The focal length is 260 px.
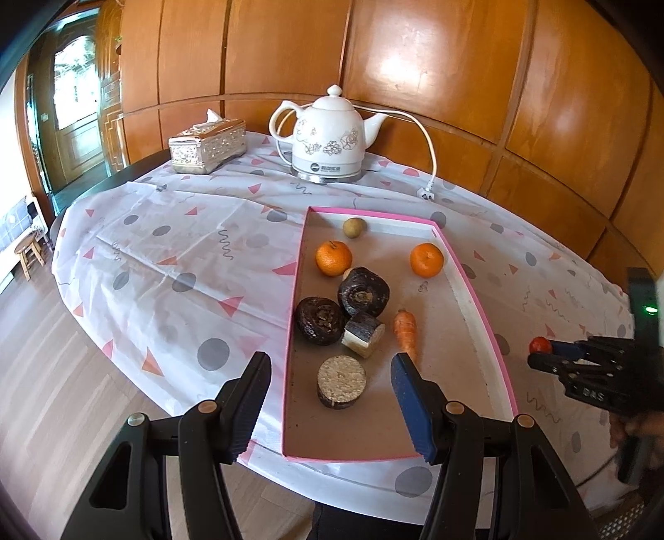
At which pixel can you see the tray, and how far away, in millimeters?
[477, 307], 237 millimeters

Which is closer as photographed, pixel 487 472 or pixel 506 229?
pixel 487 472

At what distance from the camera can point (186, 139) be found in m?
0.420

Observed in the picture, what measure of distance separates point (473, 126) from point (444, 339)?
1.585ft

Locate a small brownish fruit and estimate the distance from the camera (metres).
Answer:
(354, 228), 0.329 metres

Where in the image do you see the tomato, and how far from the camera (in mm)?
[539, 344], 201 mm

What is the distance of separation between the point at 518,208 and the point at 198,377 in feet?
2.268

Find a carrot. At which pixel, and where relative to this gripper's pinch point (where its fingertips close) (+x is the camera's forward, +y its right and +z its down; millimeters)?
[406,332], offset (89, 68, 3)

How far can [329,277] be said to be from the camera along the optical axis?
28.0 cm

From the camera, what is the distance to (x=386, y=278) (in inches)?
11.43

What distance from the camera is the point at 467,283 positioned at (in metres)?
0.260

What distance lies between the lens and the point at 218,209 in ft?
1.217

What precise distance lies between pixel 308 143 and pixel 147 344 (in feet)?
1.370

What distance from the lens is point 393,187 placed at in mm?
495

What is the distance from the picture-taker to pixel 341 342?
22.4cm

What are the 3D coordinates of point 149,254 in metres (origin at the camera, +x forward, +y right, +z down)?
(0.283, -0.247, -0.049)

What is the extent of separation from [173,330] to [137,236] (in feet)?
0.710

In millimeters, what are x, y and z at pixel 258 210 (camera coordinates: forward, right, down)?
(369, -109, -122)

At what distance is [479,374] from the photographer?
210mm

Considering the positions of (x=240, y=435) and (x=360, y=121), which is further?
(x=360, y=121)

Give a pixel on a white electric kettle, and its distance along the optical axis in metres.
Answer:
[328, 141], 0.410 metres

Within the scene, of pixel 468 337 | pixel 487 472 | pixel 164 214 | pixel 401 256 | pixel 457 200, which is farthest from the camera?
pixel 457 200

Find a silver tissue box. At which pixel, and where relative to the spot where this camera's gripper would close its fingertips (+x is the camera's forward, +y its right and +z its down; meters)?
(206, 145), offset (0.309, -0.266, -0.347)
